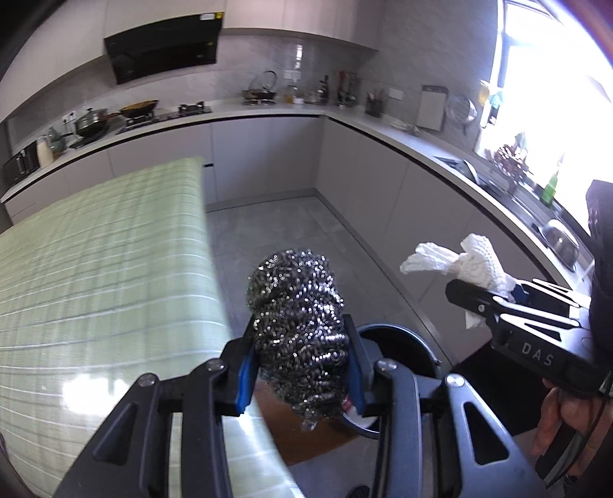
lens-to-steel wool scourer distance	0.093m
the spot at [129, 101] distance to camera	1.212m
